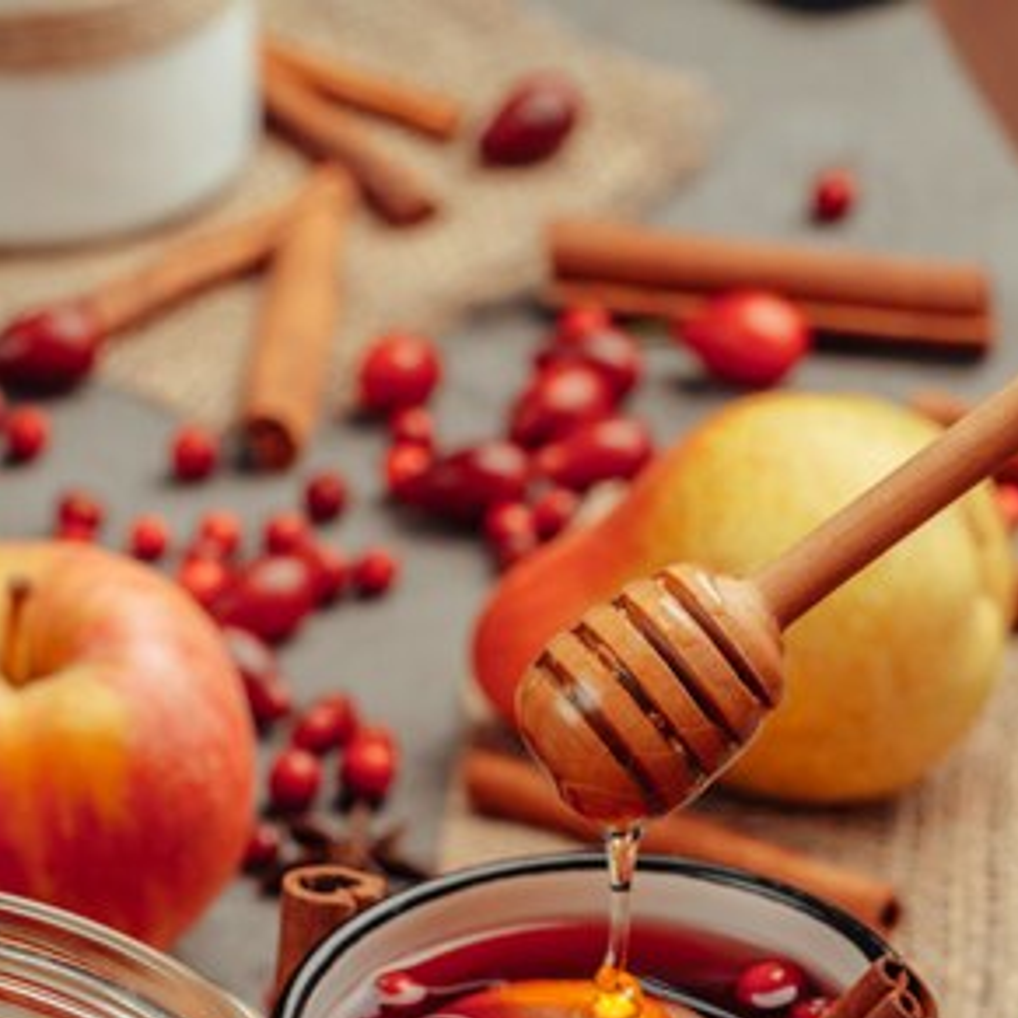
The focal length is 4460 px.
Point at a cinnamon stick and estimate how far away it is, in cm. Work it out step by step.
Pixel: (673, 837)
Opposite edges: (463, 774), (897, 904)
Apparent size = √((897 − 463)² + (904 − 774)²) = 453 px
True size ≈ 7.6 cm
Depth = focal length × true size ÷ apparent size = 4460 × 7.6 ÷ 453 = 74.8 cm
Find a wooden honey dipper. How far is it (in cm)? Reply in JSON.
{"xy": [725, 631], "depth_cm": 56.4}
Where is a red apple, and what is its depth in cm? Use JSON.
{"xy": [33, 736], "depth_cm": 70.1}
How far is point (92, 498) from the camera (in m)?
0.89
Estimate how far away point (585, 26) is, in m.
1.08
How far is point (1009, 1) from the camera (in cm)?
45.1
